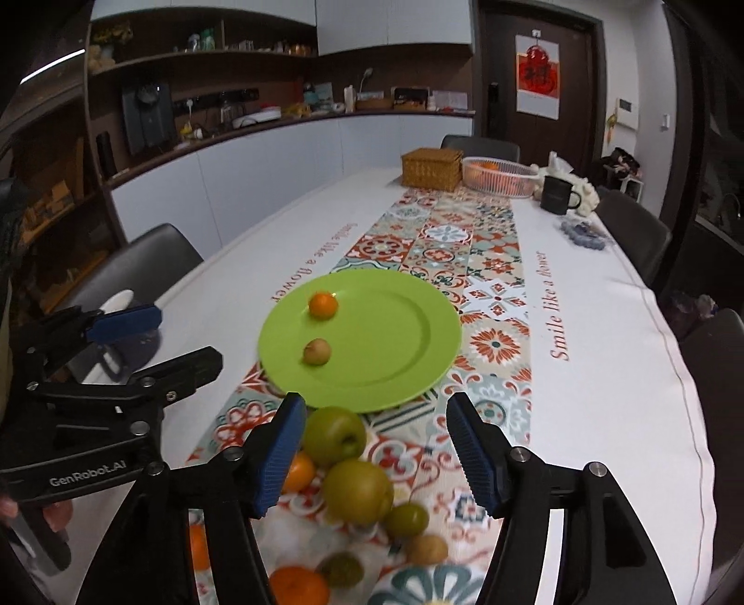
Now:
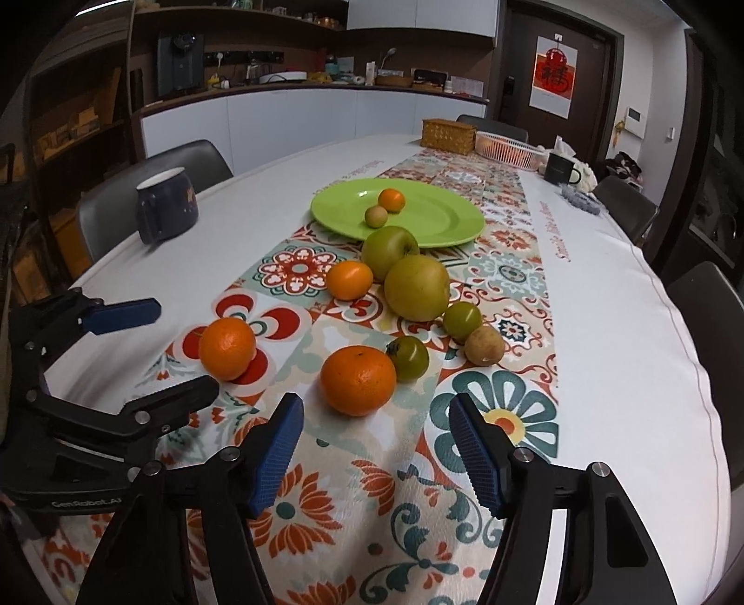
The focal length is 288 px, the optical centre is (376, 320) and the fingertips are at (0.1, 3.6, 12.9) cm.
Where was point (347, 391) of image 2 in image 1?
out of view
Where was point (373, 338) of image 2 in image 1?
[319, 535]
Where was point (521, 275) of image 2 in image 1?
[499, 413]
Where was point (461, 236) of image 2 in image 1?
[428, 377]
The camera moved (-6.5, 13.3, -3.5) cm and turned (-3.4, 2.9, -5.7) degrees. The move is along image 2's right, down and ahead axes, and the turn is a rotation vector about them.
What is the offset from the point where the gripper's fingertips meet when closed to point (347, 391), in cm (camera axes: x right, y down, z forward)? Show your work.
Same point in image 1: out of view, so can't triangulate
Depth: about 14.4 cm
Right of the camera = (x - centre x) * depth / focal length = (347 - 376) * 14.4 / 288 = -1.5 cm
Down from the camera = (y - centre y) * depth / focal length = (391 - 320) * 14.4 / 288 = 3.5 cm
Offset = (right, down, depth) - fingertips = (-1.5, 3.5, 14.4) - (0.1, 3.6, 12.9) = (-1.6, -0.1, 1.5) cm
Would closing now pinch that exact spot? maybe
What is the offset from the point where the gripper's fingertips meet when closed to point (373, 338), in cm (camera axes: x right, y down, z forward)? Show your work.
Same point in image 1: (319, 535)
Lens distortion: too large to triangulate
Depth: about 21.0 cm
Right of the camera = (x - centre x) * depth / focal length = (373 - 376) * 21.0 / 288 = -0.2 cm
Down from the camera = (y - centre y) * depth / focal length = (338 - 320) * 21.0 / 288 = 1.3 cm
Offset = (right, down, depth) - fingertips = (-0.2, 1.3, 21.0) - (0.1, 3.6, 12.9) = (-0.3, -2.3, 8.1) cm
Would closing now pinch that exact spot? no
